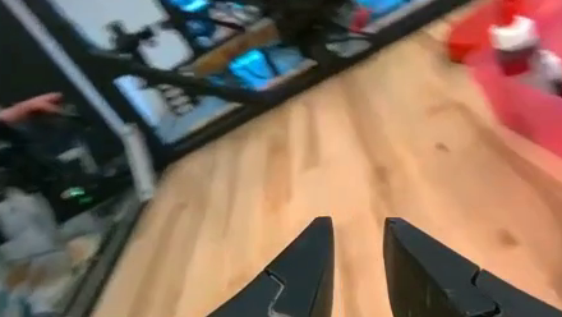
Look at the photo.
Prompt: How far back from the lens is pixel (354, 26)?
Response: Pixel (354, 26) sits about 762 mm away.

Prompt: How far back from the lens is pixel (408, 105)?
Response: Pixel (408, 105) sits about 510 mm away.

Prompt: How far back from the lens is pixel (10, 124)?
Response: Pixel (10, 124) sits about 855 mm away.

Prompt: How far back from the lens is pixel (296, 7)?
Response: Pixel (296, 7) sits about 542 mm away.

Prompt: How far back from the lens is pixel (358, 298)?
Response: Pixel (358, 298) sits about 306 mm away.

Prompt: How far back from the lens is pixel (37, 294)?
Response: Pixel (37, 294) sits about 2822 mm away.

